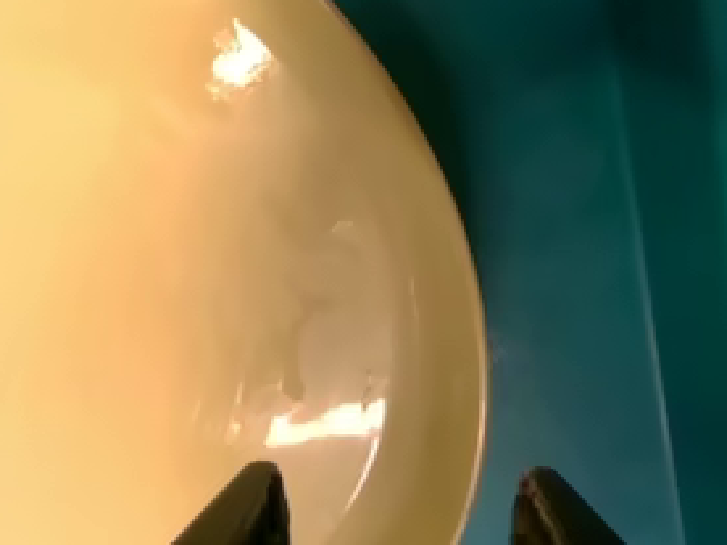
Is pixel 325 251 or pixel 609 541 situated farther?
pixel 325 251

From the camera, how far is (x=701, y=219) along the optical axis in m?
0.139

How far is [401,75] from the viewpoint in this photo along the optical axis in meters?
0.137

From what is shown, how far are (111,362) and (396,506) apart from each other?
55 millimetres

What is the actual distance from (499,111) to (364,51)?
1.06 inches

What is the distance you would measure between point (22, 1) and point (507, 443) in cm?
11.3

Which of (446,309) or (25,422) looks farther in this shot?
(25,422)

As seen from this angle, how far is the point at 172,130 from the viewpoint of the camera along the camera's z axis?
134 millimetres

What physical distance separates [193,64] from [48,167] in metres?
0.031

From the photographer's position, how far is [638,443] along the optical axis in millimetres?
161

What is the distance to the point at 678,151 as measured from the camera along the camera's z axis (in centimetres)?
13.6

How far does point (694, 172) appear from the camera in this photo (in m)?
0.137

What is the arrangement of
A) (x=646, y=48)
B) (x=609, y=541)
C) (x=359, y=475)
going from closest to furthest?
(x=609, y=541) < (x=646, y=48) < (x=359, y=475)

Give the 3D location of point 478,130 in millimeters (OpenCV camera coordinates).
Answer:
(19, -24, 140)

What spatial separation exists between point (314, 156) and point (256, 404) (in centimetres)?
4.6

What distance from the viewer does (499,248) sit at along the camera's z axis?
14.8cm

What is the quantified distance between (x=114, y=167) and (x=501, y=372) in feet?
0.251

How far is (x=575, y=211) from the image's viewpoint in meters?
0.144

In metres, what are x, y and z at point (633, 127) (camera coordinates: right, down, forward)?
(0.044, -0.024, 0.137)

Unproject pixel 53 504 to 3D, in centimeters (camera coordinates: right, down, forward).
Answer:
(-5.8, 4.3, 16.5)

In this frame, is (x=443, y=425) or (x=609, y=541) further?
(x=443, y=425)

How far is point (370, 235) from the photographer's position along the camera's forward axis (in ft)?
0.446

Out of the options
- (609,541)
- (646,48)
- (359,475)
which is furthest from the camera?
(359,475)
